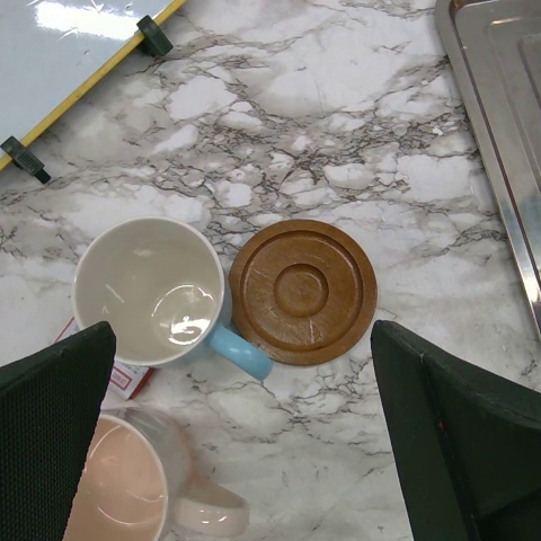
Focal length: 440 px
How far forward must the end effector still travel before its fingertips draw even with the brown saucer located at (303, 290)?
0.121 m

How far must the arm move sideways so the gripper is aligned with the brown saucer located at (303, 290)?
right by 0.037 m

